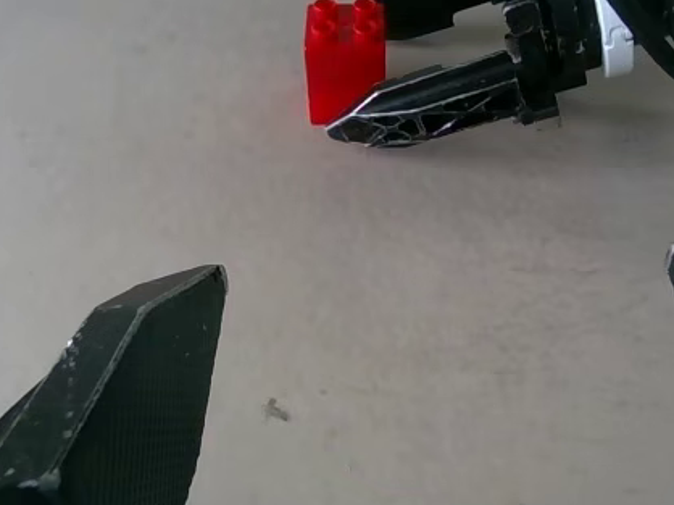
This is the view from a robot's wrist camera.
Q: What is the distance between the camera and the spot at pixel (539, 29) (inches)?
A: 8.2 inches
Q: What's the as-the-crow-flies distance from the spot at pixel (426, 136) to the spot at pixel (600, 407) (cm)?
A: 11.7 centimeters
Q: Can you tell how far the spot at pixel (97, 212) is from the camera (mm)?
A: 244 millimeters
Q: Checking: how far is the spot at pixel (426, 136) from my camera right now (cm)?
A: 24.2 centimeters
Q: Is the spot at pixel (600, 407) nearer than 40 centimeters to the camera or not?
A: yes
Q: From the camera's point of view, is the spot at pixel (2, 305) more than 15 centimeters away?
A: yes
